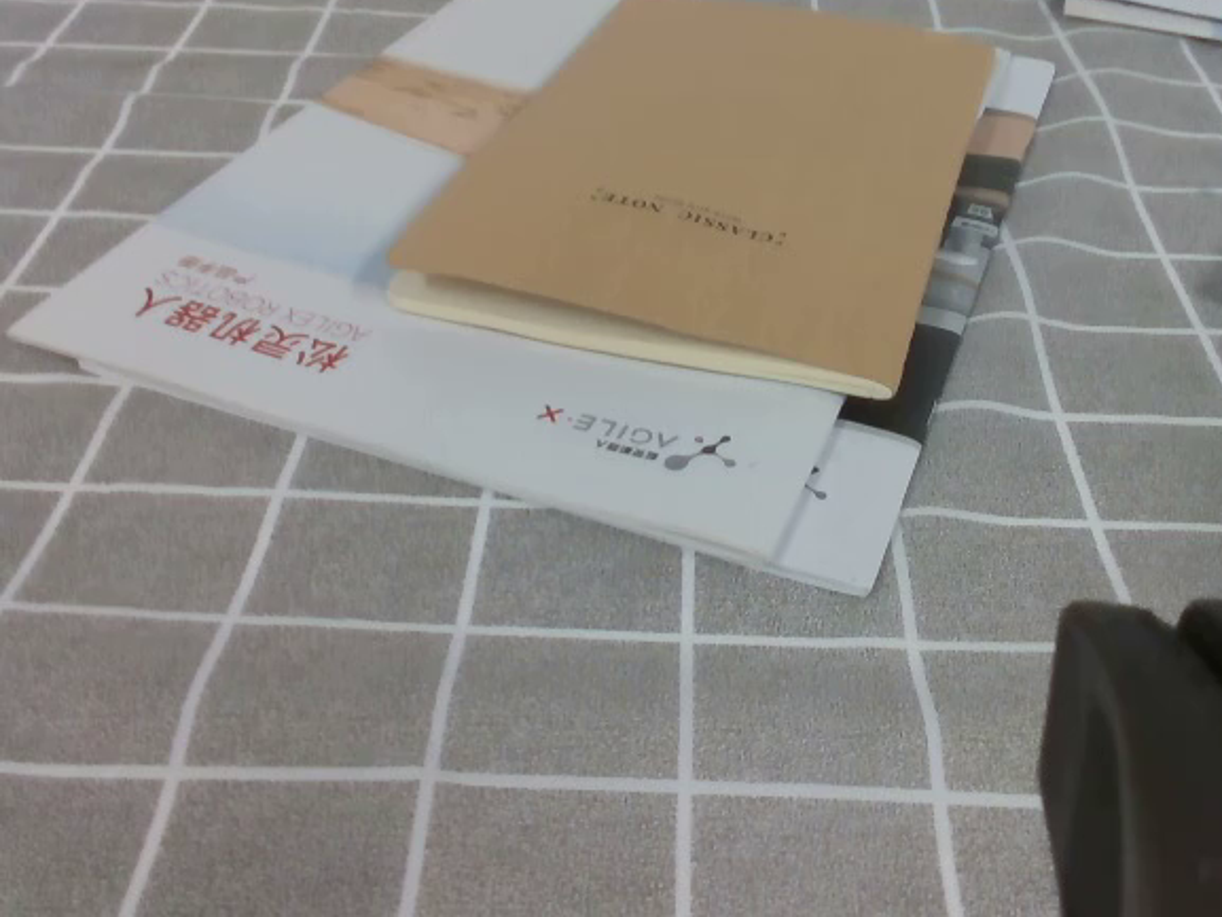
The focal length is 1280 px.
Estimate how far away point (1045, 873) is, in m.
0.234
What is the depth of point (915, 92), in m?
0.441
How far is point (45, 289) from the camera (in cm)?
36.3
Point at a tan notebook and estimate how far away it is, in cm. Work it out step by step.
Pixel: (716, 195)
Opposite edges: (485, 142), (944, 221)
Size in the image = sqrt((944 - 485)^2 + (221 - 142)^2) = 466 px
Physical size: about 14.3 cm
Depth = focal length * physical size / size in the image = 1280 * 14.3 / 466 = 39.3 cm
